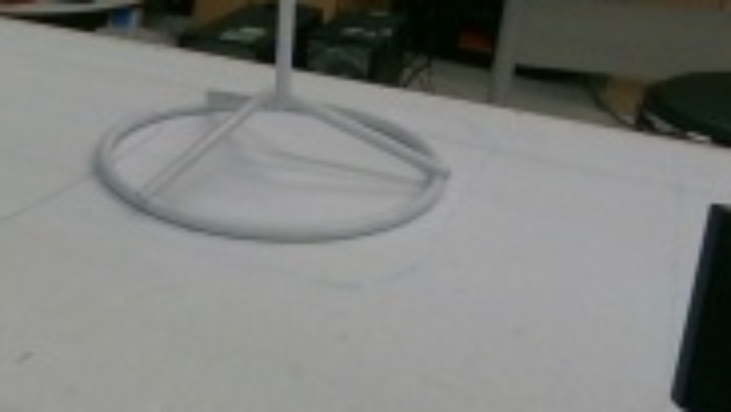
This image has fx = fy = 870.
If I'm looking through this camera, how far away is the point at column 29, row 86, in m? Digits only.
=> 0.411
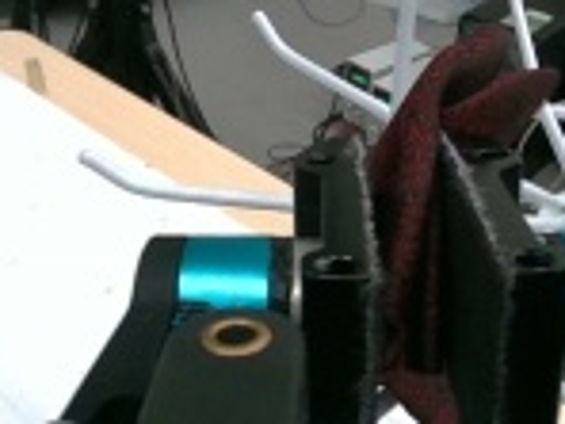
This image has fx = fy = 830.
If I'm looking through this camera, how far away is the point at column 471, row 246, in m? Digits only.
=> 0.090
